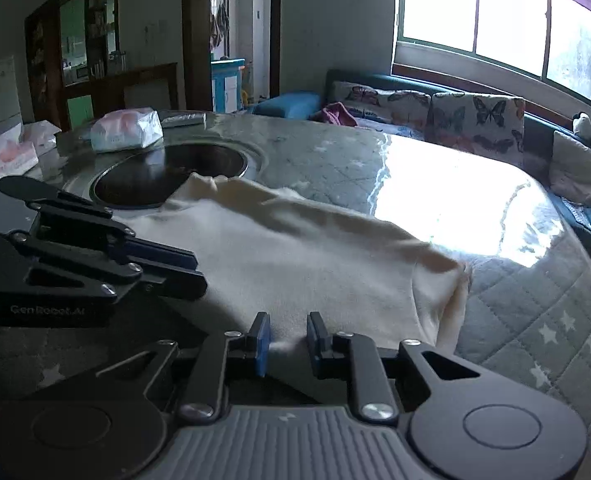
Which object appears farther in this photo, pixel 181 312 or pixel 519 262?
pixel 519 262

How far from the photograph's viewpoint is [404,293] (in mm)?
191

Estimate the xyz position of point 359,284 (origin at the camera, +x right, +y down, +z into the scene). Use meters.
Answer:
(0.043, 0.030, 0.199)

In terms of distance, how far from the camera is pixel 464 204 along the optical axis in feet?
1.162

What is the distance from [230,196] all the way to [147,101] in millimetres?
2664

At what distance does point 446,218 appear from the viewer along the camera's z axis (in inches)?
12.65

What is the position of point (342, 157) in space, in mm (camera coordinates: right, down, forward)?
(73, -127, 458)

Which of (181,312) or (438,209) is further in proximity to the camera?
(438,209)

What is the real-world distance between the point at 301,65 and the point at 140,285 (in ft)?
7.027

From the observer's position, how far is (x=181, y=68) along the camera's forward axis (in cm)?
212.2

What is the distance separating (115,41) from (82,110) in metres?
1.395

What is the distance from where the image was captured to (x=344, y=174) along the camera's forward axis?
40.4 centimetres

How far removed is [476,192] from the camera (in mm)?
390

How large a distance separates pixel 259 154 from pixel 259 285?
0.307 m

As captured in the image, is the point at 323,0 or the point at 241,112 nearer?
the point at 323,0

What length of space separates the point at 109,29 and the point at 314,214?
351.3 cm

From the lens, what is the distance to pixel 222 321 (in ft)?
0.568

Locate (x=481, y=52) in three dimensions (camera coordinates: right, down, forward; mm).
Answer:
(1601, -1615, 1887)

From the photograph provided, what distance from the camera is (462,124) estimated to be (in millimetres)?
1516

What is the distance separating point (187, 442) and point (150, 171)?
0.441 m

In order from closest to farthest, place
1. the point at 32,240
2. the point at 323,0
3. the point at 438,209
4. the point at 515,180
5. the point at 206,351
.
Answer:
the point at 206,351
the point at 32,240
the point at 438,209
the point at 515,180
the point at 323,0

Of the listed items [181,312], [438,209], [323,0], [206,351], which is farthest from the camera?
[323,0]

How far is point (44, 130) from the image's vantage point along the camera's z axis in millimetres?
509
